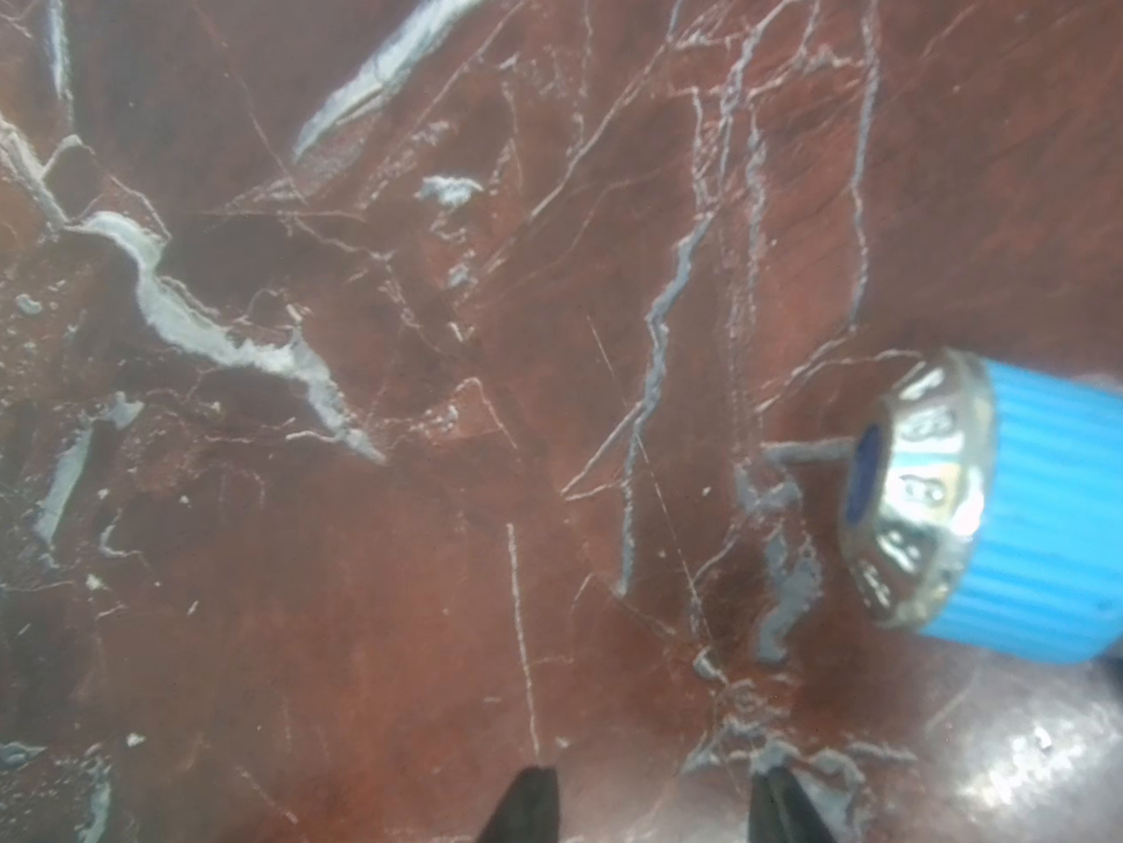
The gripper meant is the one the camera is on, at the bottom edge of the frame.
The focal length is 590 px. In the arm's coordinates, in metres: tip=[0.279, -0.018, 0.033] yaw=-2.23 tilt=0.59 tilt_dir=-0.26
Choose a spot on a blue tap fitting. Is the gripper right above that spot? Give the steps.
Blue tap fitting: at (1035, 535)
Spot straight below the gripper: (684, 742)
Gap right in the picture: about 0.051 m
Gap up in the picture: about 0.040 m
Picture right, in the arm's axes = (cos(yaw), sin(yaw)) = (cos(-2.23), sin(-2.23)) = (-0.612, -0.790)
Picture up, in the arm's axes = (-sin(yaw), cos(yaw)) = (0.790, -0.612)
Move = gap right * picture right + gap up * picture up = 0.051 * (-0.612, -0.790) + 0.040 * (0.790, -0.612) = (0.000, -0.065) m
Goal = tip + move = (0.279, -0.018) + (0.000, -0.065) = (0.279, -0.083) m
Length of the move = sqrt(0.000^2 + (-0.065)^2) = 0.065 m
Lined up (within 0.02 m)? 0.065 >= 0.02, so no
